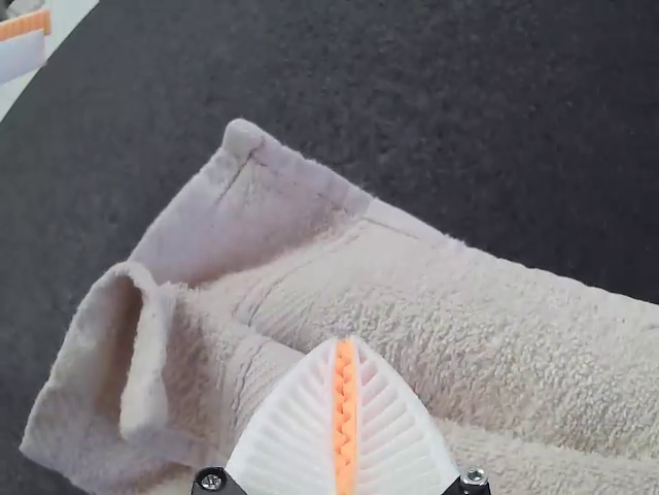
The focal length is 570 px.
Where along the depth axis is the spot at x=390, y=29, counting from the camera? Reply in plain English.
About 0.281 m.
What's the z-distance of the spot at x=350, y=118 from the camera? Reply in plain English.
0.260 m, roughly.
how far between the spot at x=10, y=139 and the spot at x=25, y=400
Reply in plain English.
Just about 0.272 m.
Distance between the spot at x=628, y=282 and the spot at x=488, y=418 please
Reply in plain English.
Around 0.070 m.
